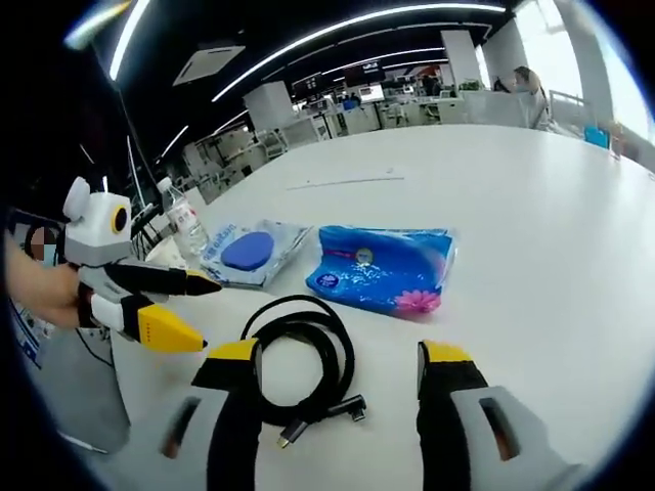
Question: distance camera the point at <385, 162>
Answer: roughly 46.6 cm

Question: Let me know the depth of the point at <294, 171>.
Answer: roughly 65.2 cm

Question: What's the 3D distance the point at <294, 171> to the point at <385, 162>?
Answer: roughly 31.5 cm

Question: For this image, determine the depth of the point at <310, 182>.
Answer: roughly 49.5 cm

